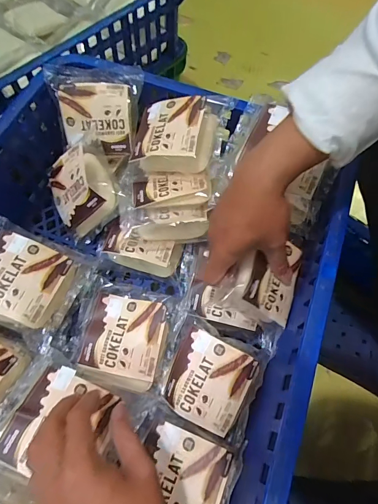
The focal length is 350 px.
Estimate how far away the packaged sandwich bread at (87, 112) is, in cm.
46.5
